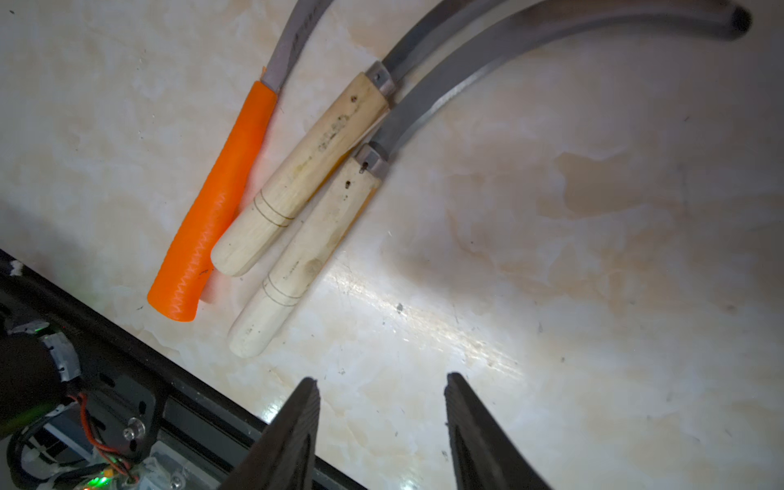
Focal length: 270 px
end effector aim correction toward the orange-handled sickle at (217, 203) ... left: 10.1 cm, then up: 3.1 cm
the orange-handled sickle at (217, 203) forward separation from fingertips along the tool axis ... 9.3 cm
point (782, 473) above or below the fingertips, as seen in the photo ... below
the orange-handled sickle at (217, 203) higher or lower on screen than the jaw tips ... higher
